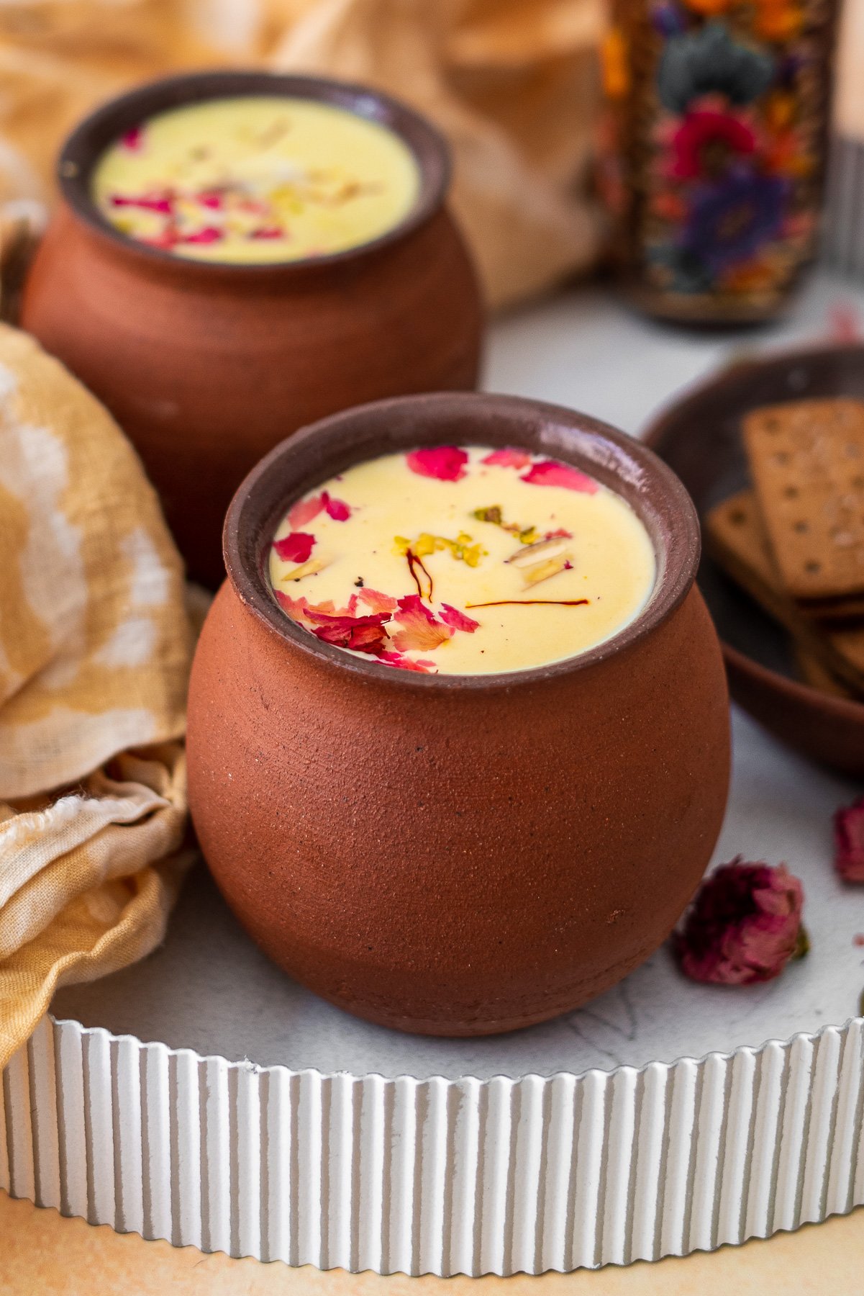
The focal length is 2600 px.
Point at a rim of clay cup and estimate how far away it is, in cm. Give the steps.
Position in the image: (464, 430)
Endpoints: (227, 516), (693, 508)
Size in the image = √((693 − 227)² + (516 − 508)²) = 466 px
Physical size ≈ 7.2 cm
Depth = focal length × physical size / size in the image = 2600 × 7.2 / 466 = 40.2 cm
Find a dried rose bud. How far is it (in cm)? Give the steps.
Position in the image: (742, 924)
Endpoints: (687, 975), (796, 878)
Size in the image = √((796 − 687)² + (975 − 878)²) = 146 px
Physical size ≈ 2.3 cm
Depth = focal length × physical size / size in the image = 2600 × 2.3 / 146 = 41.0 cm
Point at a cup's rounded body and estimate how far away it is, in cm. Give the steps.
Position in the image: (457, 770)
Endpoints: (364, 412), (525, 1024)
Size in the image = √((525 − 364)² + (1024 − 412)²) = 633 px
Physical size ≈ 9.0 cm
Depth = focal length × physical size / size in the image = 2600 × 9.0 / 633 = 37.0 cm
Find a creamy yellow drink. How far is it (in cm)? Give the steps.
Position in the image: (461, 560)
Endpoints: (270, 560), (653, 563)
Size in the image = √((653 − 270)² + (563 − 560)²) = 383 px
Physical size ≈ 5.8 cm
Depth = focal length × physical size / size in the image = 2600 × 5.8 / 383 = 39.4 cm
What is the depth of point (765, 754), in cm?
46.1
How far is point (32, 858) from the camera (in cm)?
39.0
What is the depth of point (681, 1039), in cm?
40.4
